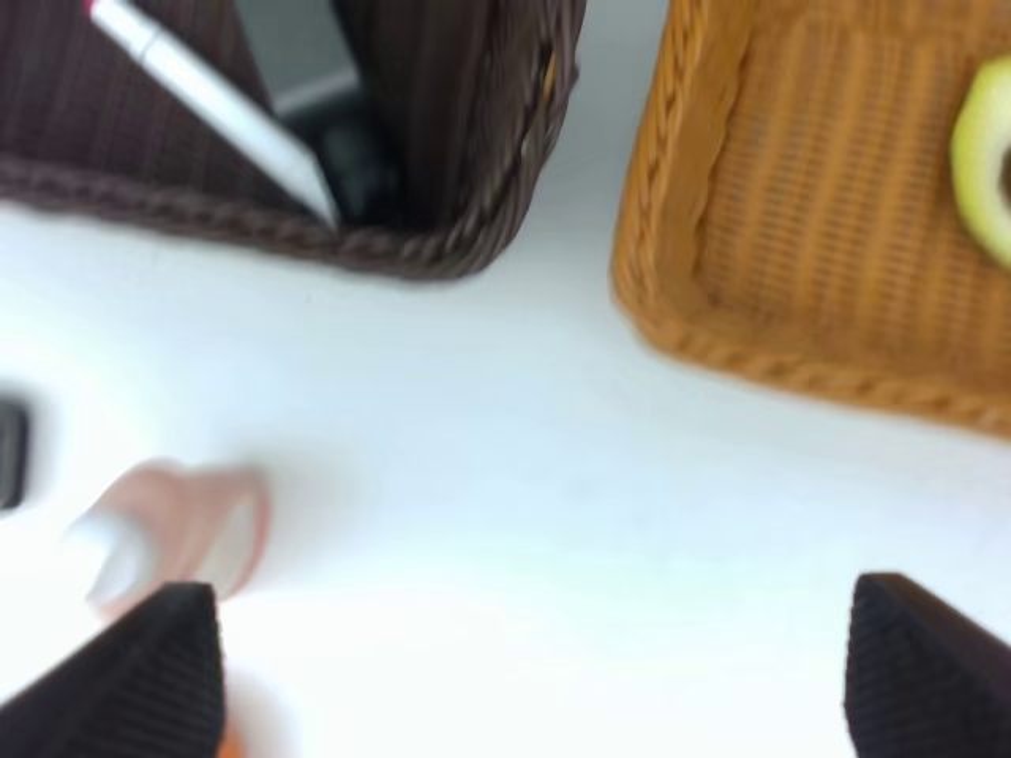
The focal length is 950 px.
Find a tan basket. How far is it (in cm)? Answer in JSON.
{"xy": [795, 253], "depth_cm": 37.6}
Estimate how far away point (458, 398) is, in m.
0.391
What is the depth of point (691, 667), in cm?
37.3
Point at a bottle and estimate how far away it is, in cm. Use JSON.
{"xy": [169, 521], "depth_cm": 29.5}
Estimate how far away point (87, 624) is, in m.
0.389
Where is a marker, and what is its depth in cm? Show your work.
Location: (215, 101)
Opposite edges: (203, 121), (234, 85)
Apparent size = √((234 − 203)² + (121 − 85)²) = 48 px
Actual size ≈ 2.0 cm
Depth = focal length × actual size ÷ apparent size = 950 × 2.0 ÷ 48 = 39.6 cm
